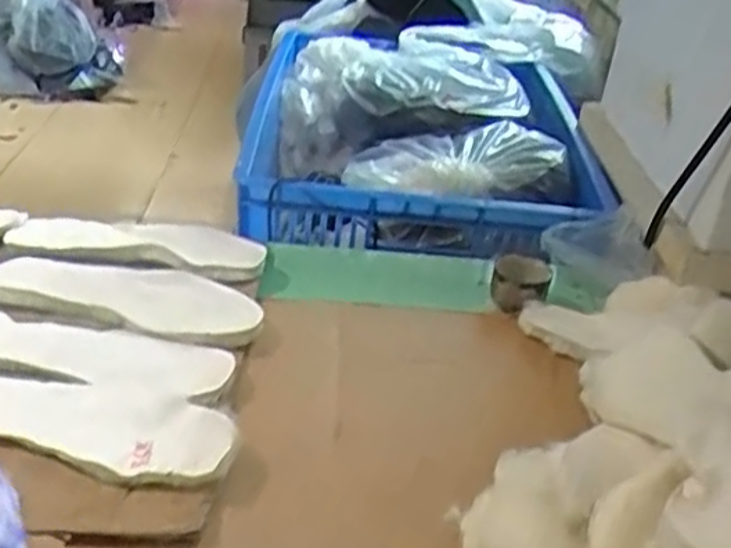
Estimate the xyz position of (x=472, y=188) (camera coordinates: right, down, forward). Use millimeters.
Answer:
(132, -105, 1037)

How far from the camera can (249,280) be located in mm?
874

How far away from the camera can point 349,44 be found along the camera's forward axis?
139.6 cm

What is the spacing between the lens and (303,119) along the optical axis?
1329 millimetres

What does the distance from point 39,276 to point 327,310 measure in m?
0.289

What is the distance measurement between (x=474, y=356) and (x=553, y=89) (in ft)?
2.176

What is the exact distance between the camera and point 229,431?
652mm

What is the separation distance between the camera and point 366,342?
0.846 meters

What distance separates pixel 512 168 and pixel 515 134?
0.115 metres

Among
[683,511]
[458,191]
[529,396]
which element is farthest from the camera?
[458,191]

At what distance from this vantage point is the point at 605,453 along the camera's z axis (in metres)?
0.617

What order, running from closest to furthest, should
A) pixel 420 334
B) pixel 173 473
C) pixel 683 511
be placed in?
pixel 683 511 < pixel 173 473 < pixel 420 334

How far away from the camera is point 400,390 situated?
0.793 meters

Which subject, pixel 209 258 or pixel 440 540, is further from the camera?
pixel 209 258

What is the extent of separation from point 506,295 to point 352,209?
22.9 cm

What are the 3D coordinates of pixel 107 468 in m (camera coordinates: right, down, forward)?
(-0.191, 0.144, 0.630)

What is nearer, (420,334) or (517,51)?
(420,334)

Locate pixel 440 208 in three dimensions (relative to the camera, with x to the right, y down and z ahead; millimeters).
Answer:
(90, -79, 1010)

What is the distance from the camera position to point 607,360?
0.797 m

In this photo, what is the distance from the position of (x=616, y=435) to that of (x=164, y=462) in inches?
13.54

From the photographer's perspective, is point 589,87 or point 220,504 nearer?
point 220,504

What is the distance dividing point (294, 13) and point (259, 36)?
0.499ft

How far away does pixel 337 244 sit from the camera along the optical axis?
104.6 centimetres
